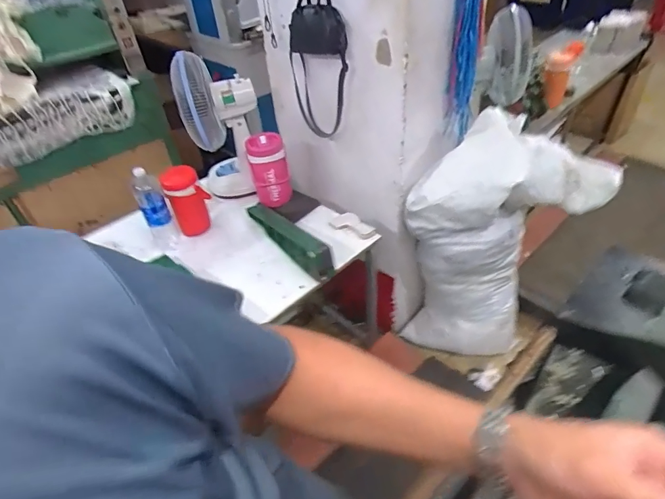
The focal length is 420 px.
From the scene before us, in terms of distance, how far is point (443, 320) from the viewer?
1.900 meters

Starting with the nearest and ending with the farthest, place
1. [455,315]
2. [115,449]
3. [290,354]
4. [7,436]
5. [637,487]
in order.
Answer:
[7,436] → [115,449] → [637,487] → [290,354] → [455,315]

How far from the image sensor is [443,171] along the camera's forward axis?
1314 mm

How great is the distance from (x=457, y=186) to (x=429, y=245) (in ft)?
0.993

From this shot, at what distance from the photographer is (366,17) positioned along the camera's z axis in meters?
1.263

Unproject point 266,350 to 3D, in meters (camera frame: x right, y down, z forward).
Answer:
(-0.053, 0.081, 0.336)

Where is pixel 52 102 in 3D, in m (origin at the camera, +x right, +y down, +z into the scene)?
(-1.349, -0.710, 2.026)

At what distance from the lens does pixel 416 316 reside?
6.400 ft

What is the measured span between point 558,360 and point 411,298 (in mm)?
1183

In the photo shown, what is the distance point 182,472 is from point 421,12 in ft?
3.997

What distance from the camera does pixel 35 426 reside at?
16.5 cm

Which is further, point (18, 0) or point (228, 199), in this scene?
point (18, 0)

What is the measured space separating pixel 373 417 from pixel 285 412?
84 mm

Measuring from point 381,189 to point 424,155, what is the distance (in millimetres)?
208

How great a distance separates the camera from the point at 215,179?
177.2 cm

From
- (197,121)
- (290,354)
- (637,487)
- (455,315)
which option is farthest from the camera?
(455,315)

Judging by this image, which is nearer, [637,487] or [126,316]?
[126,316]

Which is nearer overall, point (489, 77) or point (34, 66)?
point (489, 77)

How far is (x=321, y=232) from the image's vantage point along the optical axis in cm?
147.0

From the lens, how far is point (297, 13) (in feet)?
4.284

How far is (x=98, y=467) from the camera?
0.179 meters

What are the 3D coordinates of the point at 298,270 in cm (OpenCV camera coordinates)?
(-10.5, 6.6, 130.3)

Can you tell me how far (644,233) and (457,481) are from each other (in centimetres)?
199.6
